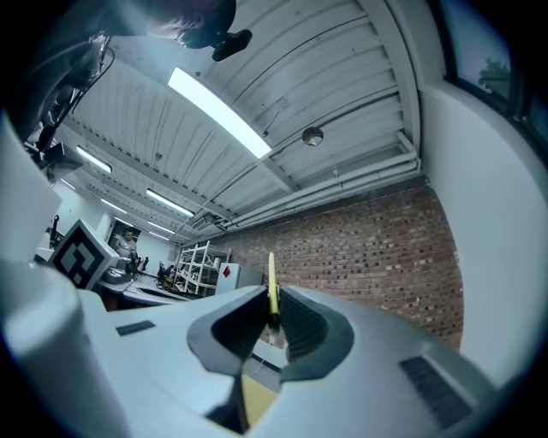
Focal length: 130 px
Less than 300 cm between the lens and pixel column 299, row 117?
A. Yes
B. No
A
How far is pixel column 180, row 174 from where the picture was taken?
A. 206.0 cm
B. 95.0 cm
A
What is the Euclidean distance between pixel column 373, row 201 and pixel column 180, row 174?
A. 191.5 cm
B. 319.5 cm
B
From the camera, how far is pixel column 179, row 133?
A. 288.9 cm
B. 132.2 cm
B
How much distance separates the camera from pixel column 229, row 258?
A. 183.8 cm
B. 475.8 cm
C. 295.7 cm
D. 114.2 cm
C
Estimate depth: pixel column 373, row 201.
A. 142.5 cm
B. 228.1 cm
A
